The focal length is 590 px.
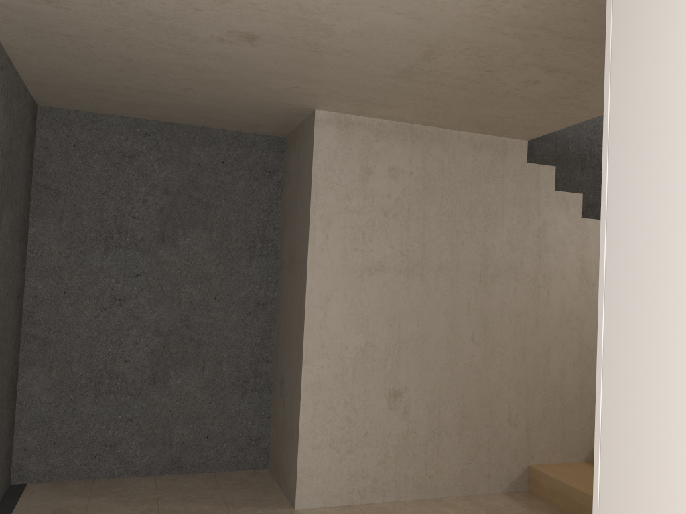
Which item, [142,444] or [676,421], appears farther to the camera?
[142,444]

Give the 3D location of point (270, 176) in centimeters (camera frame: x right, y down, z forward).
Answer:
(-54, -61, 448)

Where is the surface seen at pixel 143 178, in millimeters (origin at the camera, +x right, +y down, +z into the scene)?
(-1407, -554, 4180)

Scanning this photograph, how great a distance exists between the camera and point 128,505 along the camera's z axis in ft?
11.8

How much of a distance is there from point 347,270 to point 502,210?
124cm

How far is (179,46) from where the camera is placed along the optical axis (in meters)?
2.84

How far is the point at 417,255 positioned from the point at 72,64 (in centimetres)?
233

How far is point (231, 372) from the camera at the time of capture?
4344 mm

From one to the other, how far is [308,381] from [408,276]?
37.6 inches

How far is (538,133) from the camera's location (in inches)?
161

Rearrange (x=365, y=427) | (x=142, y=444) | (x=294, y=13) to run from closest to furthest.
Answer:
(x=294, y=13)
(x=365, y=427)
(x=142, y=444)

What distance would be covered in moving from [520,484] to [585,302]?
1399mm

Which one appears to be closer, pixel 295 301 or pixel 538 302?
pixel 295 301

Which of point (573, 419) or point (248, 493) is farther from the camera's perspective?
point (573, 419)

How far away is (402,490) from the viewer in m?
3.89

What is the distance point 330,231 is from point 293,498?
5.53 ft

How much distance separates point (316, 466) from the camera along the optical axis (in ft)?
12.2

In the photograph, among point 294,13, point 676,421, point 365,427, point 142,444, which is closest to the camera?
point 676,421

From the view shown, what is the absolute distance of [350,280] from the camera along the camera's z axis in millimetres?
3817

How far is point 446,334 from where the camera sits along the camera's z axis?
4031mm

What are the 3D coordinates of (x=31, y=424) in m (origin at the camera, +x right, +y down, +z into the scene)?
(-2.05, 1.10, 3.91)

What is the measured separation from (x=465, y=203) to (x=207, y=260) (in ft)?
6.20

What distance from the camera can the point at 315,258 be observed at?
3742mm
